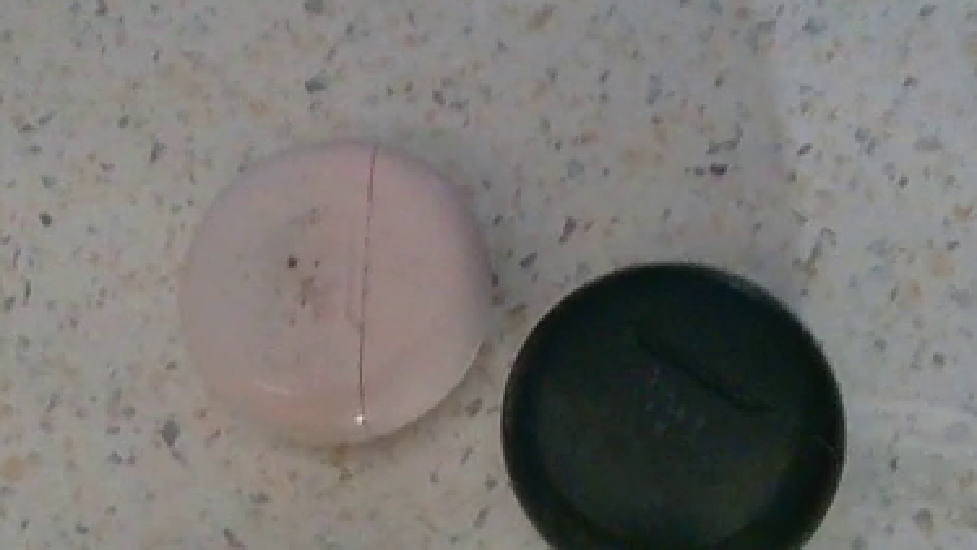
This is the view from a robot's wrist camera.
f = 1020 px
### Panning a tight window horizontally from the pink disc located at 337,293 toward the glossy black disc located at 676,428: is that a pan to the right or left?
right

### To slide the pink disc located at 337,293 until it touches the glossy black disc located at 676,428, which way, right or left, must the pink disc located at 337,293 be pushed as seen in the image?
right

